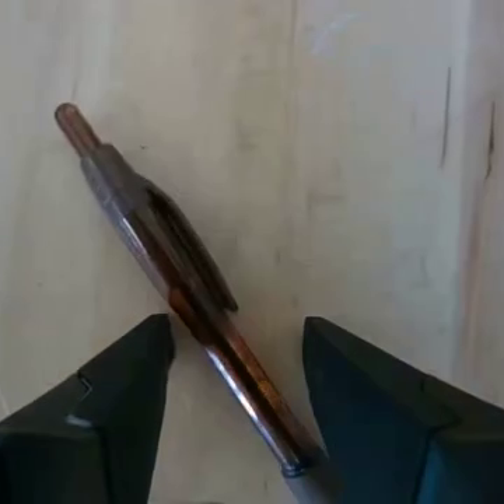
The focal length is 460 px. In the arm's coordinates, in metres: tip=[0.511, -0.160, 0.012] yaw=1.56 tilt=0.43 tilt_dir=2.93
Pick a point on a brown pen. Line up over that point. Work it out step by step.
Brown pen: at (163, 252)
Spot straight below the gripper: (236, 335)
Error right in the picture ≈ -0.017 m
Error up in the picture ≈ 0.019 m
Picture right, in the arm's axes = (cos(yaw), sin(yaw)) = (cos(1.56), sin(1.56)) = (0.011, 1.000)
Picture up, in the arm's axes = (-sin(yaw), cos(yaw)) = (-1.000, 0.011)
Move = error right × picture right + error up × picture up = -0.017 × (0.011, 1.000) + 0.019 × (-1.000, 0.011) = (-0.019, -0.017) m
New position = tip + move = (0.511, -0.160) + (-0.019, -0.017) = (0.492, -0.177) m
Distance to move = √((-0.019)² + (-0.017)²) = 0.025 m
Already lined up (within 0.02 m)? 0.025 ≥ 0.02, so no
